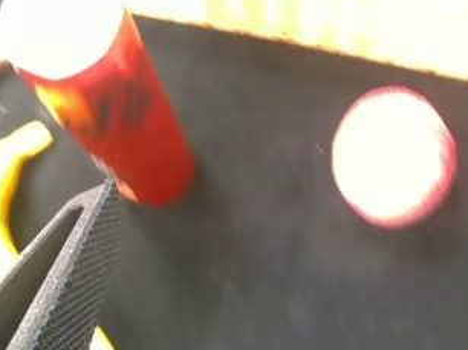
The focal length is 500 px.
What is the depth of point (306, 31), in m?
0.35
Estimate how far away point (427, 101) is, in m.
0.34
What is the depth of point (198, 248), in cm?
32.3
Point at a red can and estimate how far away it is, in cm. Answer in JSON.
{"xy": [65, 25], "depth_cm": 20.4}
